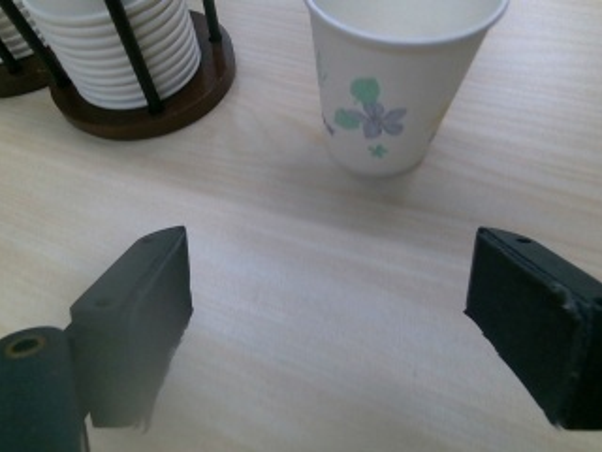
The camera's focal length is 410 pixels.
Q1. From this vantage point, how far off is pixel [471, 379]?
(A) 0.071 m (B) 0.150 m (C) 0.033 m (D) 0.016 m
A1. (B) 0.150 m

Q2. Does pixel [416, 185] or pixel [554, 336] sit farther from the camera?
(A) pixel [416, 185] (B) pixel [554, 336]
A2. (A) pixel [416, 185]

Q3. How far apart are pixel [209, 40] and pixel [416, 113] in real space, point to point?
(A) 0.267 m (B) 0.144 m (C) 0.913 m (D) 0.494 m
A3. (B) 0.144 m

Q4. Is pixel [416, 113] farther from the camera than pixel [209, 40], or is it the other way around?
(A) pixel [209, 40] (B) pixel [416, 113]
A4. (A) pixel [209, 40]

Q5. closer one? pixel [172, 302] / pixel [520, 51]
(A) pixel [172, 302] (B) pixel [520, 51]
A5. (A) pixel [172, 302]

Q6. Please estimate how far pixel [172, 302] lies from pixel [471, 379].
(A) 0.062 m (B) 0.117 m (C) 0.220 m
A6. (B) 0.117 m

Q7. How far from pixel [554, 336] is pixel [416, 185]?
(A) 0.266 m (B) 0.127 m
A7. (B) 0.127 m

